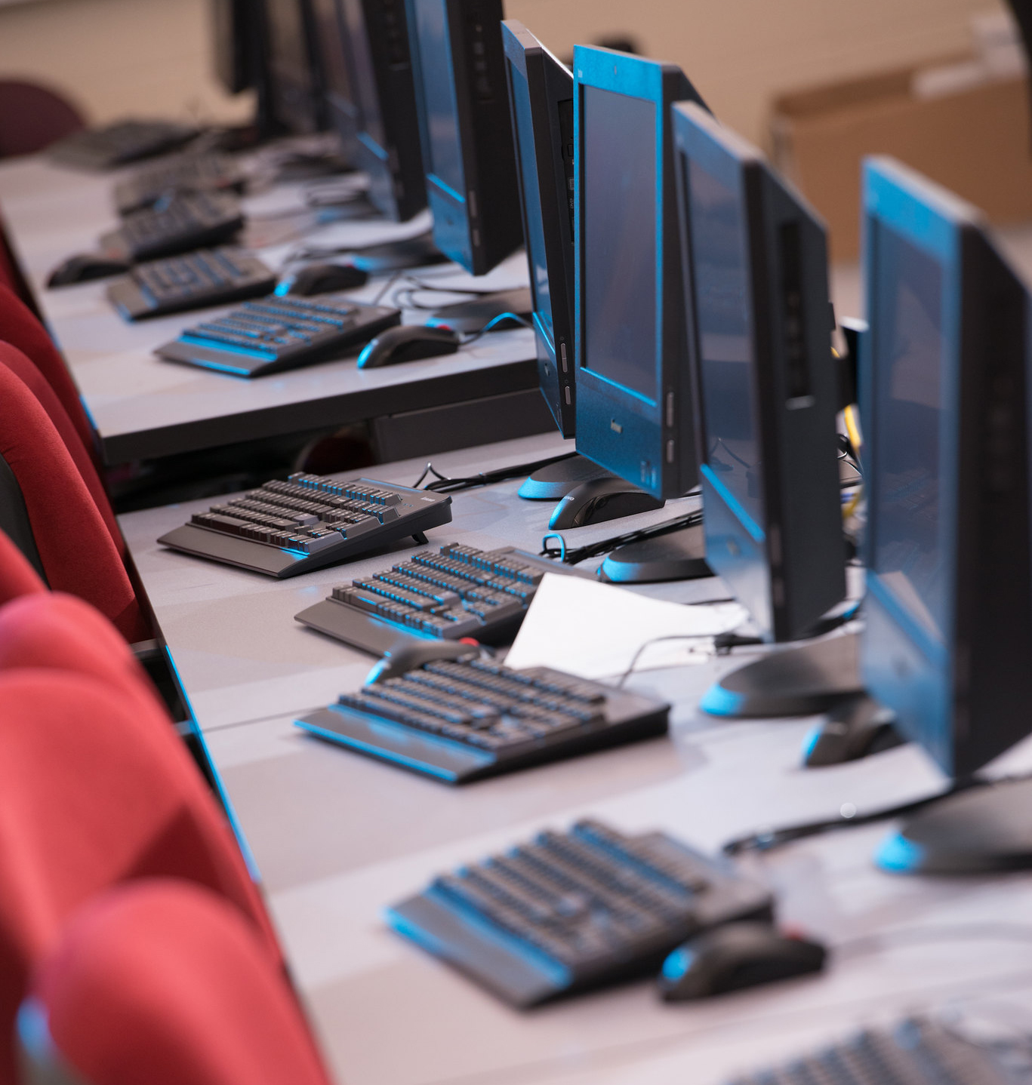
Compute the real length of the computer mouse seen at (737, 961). 100 millimeters
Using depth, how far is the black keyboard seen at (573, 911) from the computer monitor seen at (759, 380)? 398 millimeters
